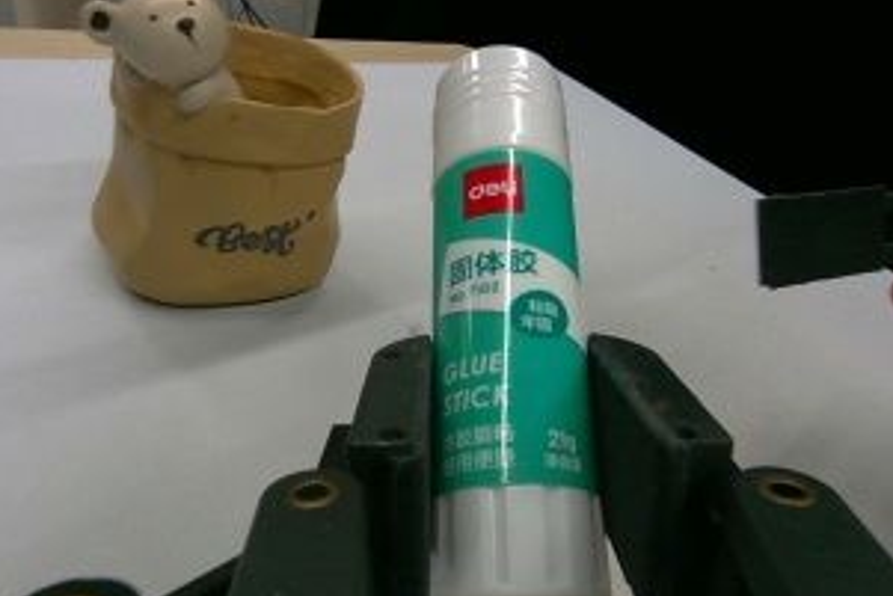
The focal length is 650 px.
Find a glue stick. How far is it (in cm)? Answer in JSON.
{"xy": [520, 532], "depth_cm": 7.5}
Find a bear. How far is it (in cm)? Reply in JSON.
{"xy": [167, 25], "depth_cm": 16.1}
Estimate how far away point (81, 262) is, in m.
0.230
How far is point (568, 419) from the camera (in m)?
0.081
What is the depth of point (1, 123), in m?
0.283
